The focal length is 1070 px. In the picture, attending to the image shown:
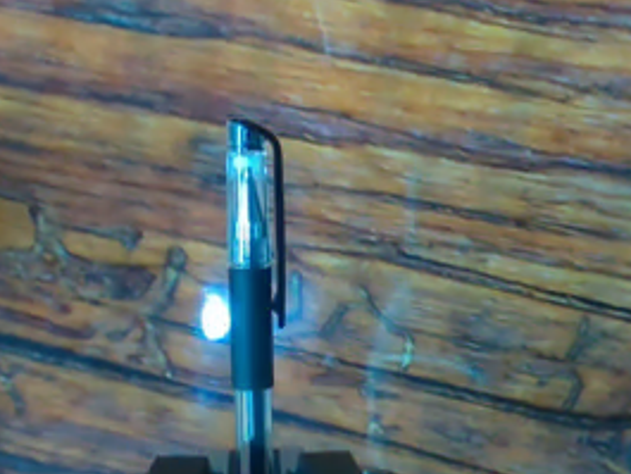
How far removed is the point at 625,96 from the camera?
327 millimetres

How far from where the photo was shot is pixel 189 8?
0.33 metres

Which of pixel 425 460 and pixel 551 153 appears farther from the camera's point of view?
pixel 425 460

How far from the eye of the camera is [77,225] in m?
0.37

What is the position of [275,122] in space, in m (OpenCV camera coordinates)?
(-0.013, -0.037, 0.345)

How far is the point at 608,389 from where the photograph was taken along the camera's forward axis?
14.53 inches

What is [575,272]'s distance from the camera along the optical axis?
1.159 ft

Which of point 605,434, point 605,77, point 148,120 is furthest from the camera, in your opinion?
point 605,434

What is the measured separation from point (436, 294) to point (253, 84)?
0.09m

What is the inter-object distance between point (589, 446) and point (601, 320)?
0.161 ft

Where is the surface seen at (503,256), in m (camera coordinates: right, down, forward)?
(0.061, 0.006, 0.354)

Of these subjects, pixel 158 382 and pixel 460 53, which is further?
pixel 158 382

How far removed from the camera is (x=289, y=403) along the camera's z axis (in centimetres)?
38.9

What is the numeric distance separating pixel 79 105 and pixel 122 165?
0.02 metres

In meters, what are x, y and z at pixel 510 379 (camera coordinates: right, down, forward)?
(0.066, 0.048, 0.373)

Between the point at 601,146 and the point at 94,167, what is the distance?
165 millimetres

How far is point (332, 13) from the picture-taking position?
327mm

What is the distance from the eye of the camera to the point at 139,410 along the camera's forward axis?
1.309 ft

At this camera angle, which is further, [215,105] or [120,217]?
[120,217]

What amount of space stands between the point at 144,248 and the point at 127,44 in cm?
7.3

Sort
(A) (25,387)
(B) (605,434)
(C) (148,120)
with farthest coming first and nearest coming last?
(A) (25,387) > (B) (605,434) > (C) (148,120)

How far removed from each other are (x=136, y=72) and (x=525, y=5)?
123 mm

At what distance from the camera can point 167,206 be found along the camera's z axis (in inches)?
14.25
